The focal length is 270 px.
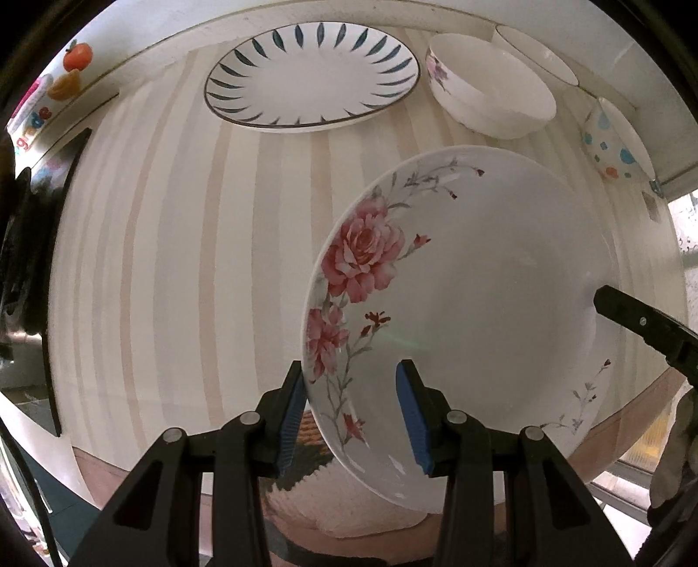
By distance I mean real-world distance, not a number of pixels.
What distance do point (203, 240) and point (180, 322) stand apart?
0.069 metres

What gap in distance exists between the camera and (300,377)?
4.08 inches

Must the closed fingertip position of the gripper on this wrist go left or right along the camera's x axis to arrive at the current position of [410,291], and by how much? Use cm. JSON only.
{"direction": "right", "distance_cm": 3.4}

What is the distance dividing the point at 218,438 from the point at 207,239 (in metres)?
0.174

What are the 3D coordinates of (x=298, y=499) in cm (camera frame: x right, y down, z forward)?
(-4.4, 16.4, 16.7)

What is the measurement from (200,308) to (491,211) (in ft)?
0.717

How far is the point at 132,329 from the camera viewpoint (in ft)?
0.587

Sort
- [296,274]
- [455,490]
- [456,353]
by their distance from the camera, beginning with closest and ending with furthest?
1. [455,490]
2. [456,353]
3. [296,274]

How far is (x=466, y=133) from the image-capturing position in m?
0.216

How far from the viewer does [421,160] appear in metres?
0.114

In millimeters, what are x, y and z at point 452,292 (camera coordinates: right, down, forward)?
(64, -2, 163)

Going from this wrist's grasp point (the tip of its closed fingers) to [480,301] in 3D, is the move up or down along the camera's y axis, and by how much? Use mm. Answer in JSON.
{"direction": "up", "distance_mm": 31}

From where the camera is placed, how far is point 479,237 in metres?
0.157

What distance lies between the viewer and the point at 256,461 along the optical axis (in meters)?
0.061

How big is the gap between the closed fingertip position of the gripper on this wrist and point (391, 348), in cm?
3.0

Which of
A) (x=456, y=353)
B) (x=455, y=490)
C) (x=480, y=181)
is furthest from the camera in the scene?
(x=456, y=353)

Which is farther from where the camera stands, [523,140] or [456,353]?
[523,140]

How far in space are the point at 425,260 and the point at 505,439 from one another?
0.110 meters

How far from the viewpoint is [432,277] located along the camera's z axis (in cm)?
15.8

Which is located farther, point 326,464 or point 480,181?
point 326,464

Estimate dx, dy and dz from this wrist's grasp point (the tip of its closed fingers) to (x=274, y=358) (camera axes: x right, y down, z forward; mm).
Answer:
(-55, 10, 52)

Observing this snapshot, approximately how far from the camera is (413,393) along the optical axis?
88mm

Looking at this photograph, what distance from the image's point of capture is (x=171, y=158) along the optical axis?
199 mm

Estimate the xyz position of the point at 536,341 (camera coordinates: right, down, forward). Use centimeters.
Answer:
(13.5, 3.3, 16.1)

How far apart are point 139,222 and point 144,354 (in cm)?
12.5

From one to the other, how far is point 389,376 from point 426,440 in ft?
0.251
